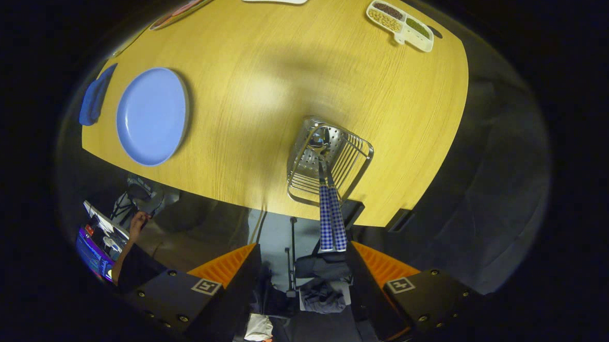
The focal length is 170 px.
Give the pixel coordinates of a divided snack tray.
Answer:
(400, 24)

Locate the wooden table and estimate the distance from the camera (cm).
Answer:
(260, 66), 19.8 cm

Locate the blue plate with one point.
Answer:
(151, 116)

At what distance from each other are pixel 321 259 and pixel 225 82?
1082 mm

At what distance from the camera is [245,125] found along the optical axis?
0.795ft

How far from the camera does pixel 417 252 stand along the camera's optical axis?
602 millimetres

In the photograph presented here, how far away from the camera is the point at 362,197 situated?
0.33 m

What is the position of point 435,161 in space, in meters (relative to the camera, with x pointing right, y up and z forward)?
(0.302, 0.030, 0.305)

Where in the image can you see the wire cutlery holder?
[328,158]

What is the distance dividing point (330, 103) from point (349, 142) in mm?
74

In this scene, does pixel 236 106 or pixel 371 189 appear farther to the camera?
pixel 371 189

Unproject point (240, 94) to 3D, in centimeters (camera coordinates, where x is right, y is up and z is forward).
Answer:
(-9.5, 13.3, 21.7)

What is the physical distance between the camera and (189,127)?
230 millimetres

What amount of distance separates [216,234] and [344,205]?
14.81 inches

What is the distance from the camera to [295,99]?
23.1 centimetres

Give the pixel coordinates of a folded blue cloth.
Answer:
(94, 99)

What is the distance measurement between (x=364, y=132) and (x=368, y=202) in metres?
0.17

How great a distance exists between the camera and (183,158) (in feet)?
0.83

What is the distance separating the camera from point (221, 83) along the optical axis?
203mm

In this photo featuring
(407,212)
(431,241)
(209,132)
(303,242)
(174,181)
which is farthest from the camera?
(303,242)

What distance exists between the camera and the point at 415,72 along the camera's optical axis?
0.21m

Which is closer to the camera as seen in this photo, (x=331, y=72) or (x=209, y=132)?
(x=331, y=72)
